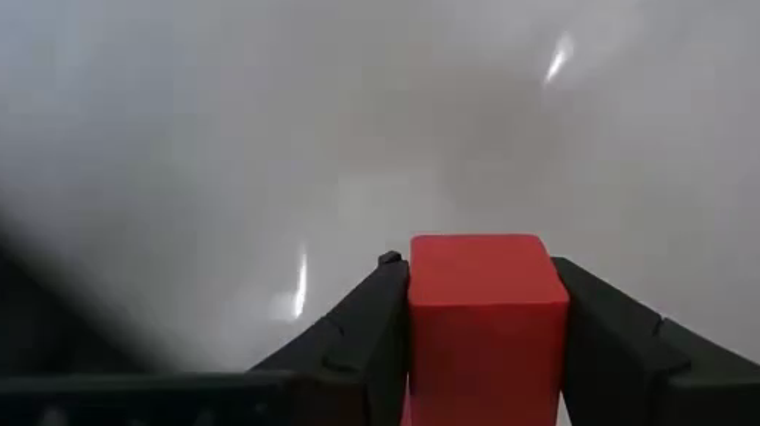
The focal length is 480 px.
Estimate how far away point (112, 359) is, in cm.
25.6
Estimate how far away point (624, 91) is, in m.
0.227
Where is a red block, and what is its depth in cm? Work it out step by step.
Position in the image: (487, 337)
Edge pixels: (412, 342), (564, 348)
Size in the image = √((564 − 412)² + (348 − 342)²) = 152 px
True size ≈ 2.7 cm
Depth = focal length × true size / size in the image = 480 × 2.7 / 152 = 8.5 cm
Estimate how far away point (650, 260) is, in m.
0.248
